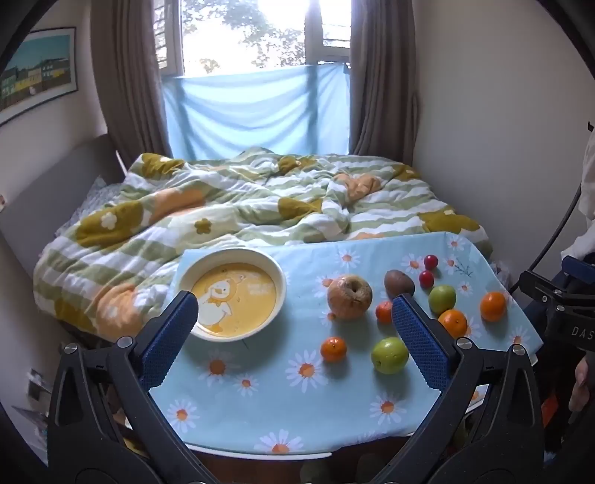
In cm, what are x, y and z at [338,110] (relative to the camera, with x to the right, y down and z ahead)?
(30.4, -82.7, 146.0)

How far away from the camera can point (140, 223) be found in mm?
788

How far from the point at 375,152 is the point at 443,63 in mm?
812

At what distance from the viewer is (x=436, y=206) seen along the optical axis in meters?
0.83

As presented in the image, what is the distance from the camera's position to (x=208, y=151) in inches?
60.44

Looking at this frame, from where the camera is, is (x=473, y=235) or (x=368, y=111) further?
(x=368, y=111)

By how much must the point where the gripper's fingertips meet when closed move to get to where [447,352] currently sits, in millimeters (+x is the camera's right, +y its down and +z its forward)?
(53, 9, -72)

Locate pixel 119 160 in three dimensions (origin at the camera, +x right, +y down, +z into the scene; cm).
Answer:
(-129.4, -49.4, 126.5)

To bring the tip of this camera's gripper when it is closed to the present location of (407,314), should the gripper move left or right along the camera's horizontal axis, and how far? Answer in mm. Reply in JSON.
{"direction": "right", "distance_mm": 51}

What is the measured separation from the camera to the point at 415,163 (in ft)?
4.48

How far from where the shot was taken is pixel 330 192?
91.2 cm

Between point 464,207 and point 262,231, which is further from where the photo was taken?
point 464,207

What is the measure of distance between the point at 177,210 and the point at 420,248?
89.5 cm

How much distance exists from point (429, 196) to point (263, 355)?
959mm

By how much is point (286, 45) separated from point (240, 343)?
5.332 feet

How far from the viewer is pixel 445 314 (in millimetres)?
293

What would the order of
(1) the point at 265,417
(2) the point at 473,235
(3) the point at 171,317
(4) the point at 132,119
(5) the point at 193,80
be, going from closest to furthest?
(3) the point at 171,317 → (1) the point at 265,417 → (2) the point at 473,235 → (4) the point at 132,119 → (5) the point at 193,80

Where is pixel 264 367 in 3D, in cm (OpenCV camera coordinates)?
(-4.6, 20.4, 28.7)

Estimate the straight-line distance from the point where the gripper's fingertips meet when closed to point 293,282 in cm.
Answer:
29.3

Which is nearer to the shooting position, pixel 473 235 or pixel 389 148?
pixel 473 235

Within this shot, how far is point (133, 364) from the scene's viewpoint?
2.07 inches

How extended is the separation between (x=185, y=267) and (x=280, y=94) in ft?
4.43

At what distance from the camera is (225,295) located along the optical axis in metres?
0.39

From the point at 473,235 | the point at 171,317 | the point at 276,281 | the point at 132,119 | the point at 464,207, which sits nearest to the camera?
the point at 171,317

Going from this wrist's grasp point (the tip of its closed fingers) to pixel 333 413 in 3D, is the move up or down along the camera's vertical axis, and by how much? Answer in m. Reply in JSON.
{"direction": "down", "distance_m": 0.210}

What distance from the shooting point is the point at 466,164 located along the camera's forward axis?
0.87 meters

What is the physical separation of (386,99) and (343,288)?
4.666ft
